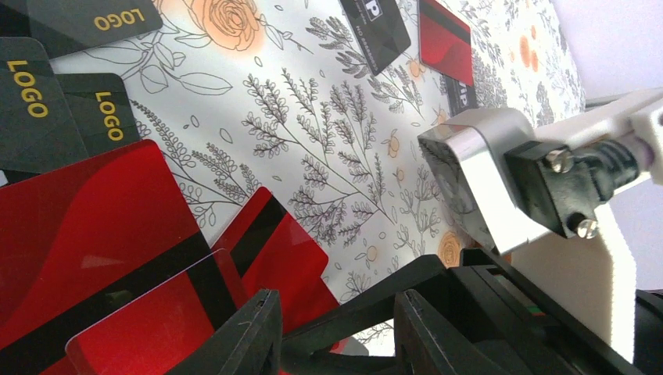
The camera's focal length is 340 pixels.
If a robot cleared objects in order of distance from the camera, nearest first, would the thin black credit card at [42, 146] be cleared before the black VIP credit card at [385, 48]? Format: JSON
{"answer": "yes"}

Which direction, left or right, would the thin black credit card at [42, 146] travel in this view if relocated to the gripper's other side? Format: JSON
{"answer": "right"}

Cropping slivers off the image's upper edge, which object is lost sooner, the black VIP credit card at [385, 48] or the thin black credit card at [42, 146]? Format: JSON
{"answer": "the black VIP credit card"}

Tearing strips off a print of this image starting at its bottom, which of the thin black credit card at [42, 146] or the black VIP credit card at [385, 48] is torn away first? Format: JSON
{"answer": "the thin black credit card"}

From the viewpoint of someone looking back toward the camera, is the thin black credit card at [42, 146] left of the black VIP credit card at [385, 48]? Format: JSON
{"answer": "no"}

